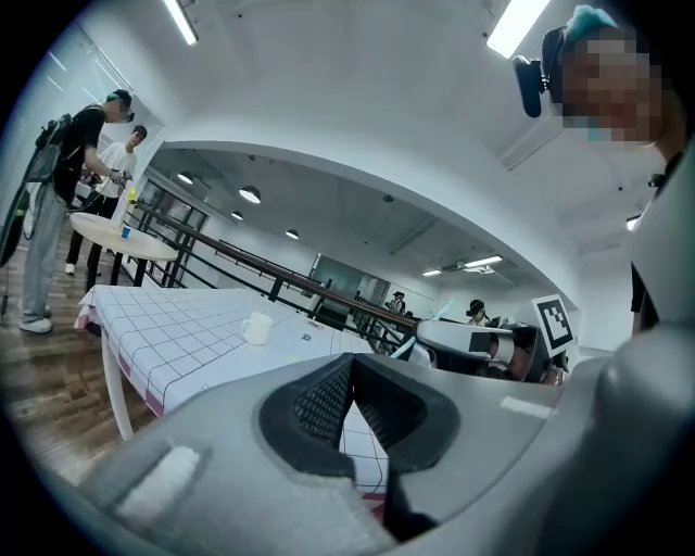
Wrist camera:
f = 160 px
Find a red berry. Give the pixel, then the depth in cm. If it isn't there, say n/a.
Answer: n/a
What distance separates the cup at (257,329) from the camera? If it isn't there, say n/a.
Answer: 48 centimetres.
